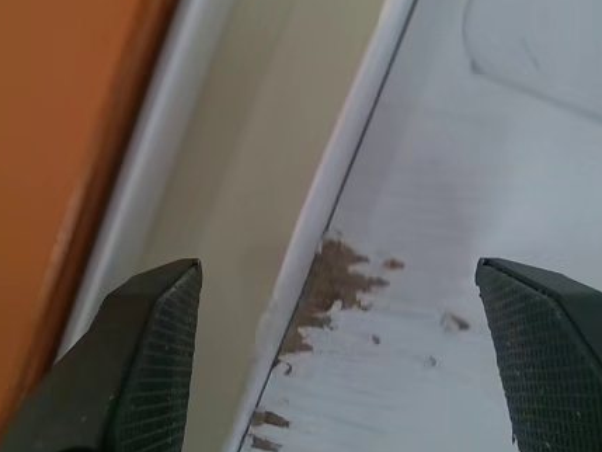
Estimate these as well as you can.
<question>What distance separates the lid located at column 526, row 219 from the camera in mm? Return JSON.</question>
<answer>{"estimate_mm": 117}</answer>
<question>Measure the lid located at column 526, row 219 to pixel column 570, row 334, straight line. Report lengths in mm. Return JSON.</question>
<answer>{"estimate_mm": 50}</answer>
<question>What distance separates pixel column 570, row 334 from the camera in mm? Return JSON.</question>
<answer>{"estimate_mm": 72}</answer>
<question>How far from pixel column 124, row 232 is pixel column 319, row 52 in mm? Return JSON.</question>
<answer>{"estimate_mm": 54}</answer>
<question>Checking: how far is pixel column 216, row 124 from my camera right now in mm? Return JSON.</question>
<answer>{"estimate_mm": 116}</answer>
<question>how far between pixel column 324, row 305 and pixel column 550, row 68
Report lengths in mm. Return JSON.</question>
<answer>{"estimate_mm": 68}</answer>
